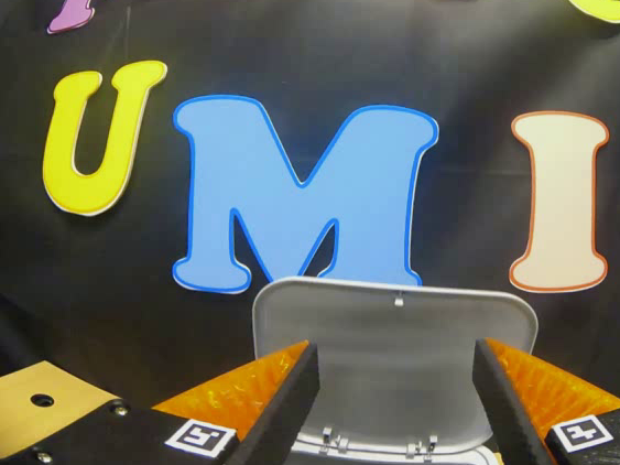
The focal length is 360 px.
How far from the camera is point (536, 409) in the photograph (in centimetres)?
8.0

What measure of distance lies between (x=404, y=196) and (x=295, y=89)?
0.22 meters

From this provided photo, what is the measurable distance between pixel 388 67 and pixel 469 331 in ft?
1.30

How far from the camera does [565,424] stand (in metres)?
0.06

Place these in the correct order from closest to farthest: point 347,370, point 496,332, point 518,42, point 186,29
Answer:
1. point 496,332
2. point 347,370
3. point 518,42
4. point 186,29

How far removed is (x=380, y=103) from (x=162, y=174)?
1.091 feet

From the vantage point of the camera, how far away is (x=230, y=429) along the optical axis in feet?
0.27

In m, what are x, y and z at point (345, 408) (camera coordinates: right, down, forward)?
(0.018, 0.158, 0.245)

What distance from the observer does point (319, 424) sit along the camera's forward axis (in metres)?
0.26

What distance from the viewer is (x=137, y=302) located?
1.681ft

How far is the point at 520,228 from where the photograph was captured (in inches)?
15.87

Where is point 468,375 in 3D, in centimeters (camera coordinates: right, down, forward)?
(10.3, 11.8, 21.0)

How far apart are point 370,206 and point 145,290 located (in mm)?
376

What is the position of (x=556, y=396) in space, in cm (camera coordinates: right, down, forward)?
(7.6, 6.7, 8.4)

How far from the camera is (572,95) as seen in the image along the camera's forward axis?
36.9 cm

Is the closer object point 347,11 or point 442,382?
point 442,382

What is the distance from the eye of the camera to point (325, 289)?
8.22 inches

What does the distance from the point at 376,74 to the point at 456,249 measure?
290 millimetres

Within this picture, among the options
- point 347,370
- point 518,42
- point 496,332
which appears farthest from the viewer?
point 518,42

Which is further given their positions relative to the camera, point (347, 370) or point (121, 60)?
point (121, 60)

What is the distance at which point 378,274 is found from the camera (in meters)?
0.44

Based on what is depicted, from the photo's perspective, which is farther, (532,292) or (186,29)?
(186,29)

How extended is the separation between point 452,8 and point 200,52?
401mm
